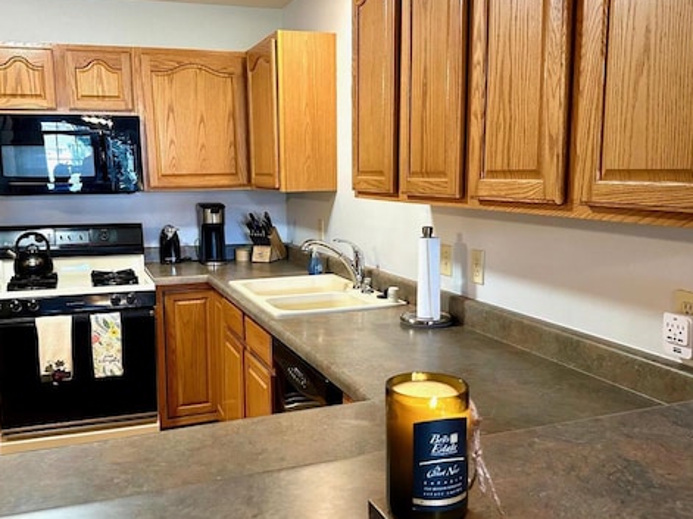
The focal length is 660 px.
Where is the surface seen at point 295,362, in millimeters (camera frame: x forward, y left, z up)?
(2071, 163, -325)

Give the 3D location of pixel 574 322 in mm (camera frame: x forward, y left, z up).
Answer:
(1804, -608, -170)

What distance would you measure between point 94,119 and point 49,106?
233 millimetres

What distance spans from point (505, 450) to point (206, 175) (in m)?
2.91

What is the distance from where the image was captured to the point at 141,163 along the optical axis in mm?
3470

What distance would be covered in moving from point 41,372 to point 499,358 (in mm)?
2179

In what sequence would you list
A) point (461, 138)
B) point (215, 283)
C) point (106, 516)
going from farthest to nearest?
point (215, 283) > point (461, 138) > point (106, 516)

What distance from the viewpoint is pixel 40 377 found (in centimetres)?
300

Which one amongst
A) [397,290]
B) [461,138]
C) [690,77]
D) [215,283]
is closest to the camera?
[690,77]

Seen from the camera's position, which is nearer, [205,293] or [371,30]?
[371,30]

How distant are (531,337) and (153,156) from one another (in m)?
2.35

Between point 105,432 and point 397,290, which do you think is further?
point 105,432

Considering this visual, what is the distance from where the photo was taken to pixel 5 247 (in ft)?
11.3

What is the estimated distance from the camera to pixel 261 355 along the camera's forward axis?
8.17 feet

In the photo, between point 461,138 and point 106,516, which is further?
point 461,138

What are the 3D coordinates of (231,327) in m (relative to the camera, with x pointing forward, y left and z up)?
(2.98, 0.52, -0.31)

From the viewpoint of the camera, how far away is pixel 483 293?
2204 mm

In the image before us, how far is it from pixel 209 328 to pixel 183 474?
2226mm

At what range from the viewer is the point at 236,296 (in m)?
2.79

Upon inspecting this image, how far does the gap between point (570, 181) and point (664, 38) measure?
12.7 inches

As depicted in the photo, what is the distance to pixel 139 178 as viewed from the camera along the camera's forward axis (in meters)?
3.45

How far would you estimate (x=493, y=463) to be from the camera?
95 cm

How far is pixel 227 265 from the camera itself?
3638 millimetres
